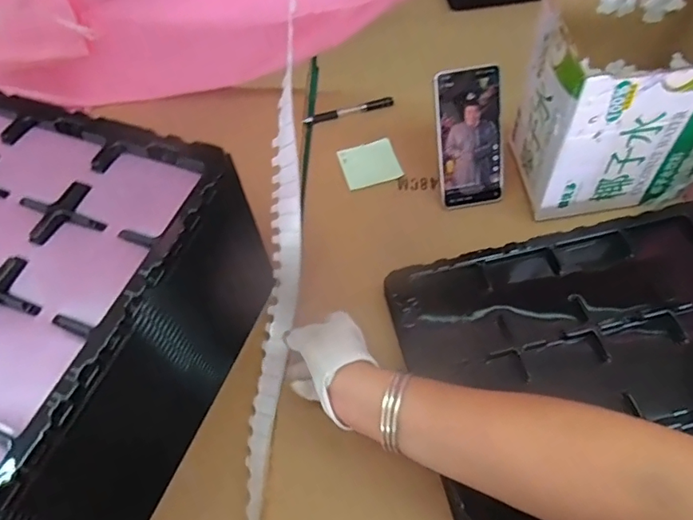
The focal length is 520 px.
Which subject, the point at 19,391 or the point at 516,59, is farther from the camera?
the point at 516,59

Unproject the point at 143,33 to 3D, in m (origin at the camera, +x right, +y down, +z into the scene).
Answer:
(-0.276, -0.308, 0.706)

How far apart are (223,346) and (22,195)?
9.11 inches

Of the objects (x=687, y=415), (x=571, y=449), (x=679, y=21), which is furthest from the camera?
(x=679, y=21)

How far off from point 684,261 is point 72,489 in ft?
2.128

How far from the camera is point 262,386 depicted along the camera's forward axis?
0.541 meters

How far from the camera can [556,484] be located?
34.0 centimetres

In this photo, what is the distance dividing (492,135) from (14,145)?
19.92 inches

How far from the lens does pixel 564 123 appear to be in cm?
52.7

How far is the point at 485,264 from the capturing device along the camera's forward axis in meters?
0.577

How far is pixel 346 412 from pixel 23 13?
621 millimetres

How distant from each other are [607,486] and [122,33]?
743mm

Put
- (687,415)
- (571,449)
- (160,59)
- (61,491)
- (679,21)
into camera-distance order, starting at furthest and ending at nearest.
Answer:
(160,59) > (679,21) > (687,415) > (61,491) > (571,449)

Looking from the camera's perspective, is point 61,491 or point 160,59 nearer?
point 61,491

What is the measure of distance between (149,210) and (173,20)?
1.273 feet

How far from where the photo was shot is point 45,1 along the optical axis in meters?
0.626

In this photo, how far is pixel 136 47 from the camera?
0.724m

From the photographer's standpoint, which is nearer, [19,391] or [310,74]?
[19,391]

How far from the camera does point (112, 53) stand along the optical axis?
0.723 metres

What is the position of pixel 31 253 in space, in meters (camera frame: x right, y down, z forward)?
(-0.255, -0.005, 0.419)

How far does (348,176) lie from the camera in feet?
2.298

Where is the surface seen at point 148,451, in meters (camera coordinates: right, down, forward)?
(-0.187, 0.181, 0.492)

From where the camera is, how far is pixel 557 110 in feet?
1.763
